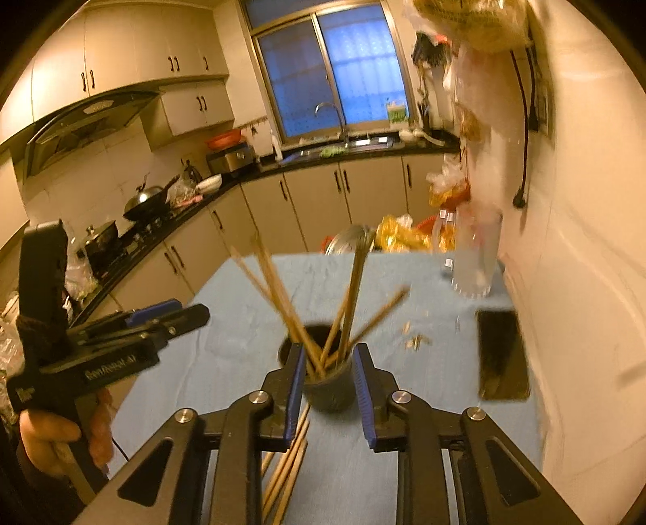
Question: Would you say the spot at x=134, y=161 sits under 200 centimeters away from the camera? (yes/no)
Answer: yes

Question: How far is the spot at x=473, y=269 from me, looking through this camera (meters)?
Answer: Approximately 0.359 meters.

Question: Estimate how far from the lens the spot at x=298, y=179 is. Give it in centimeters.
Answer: Looks like 143.9 centimeters.

